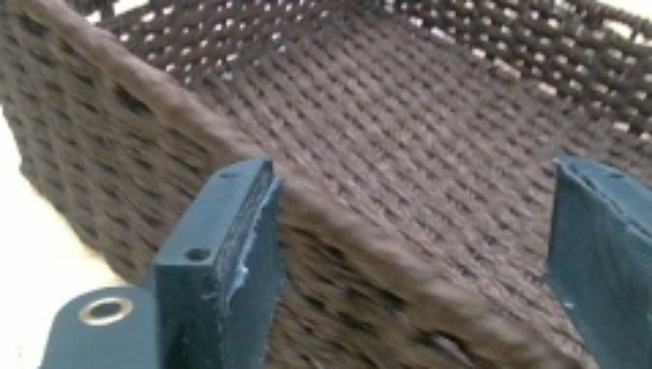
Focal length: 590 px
Along the camera's viewing axis, the spot at pixel (135, 337) is 6 cm out.
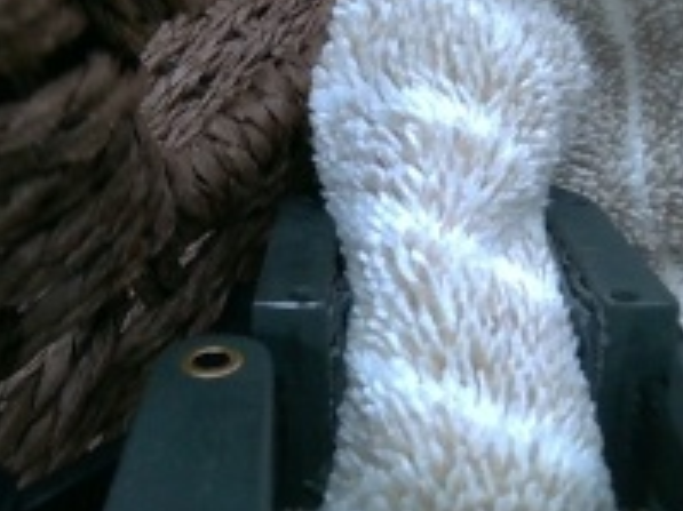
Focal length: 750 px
Along the camera's viewing axis, the spot at pixel (399, 46) is 9 cm out.
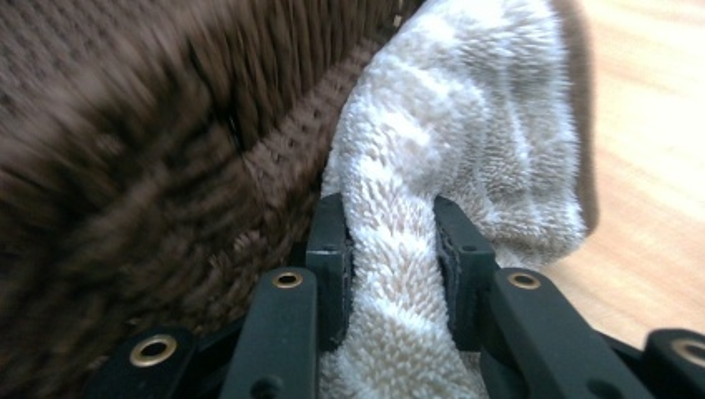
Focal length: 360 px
Along the camera's viewing axis, the fluffy white cloth at (466, 125) is 10 cm out.
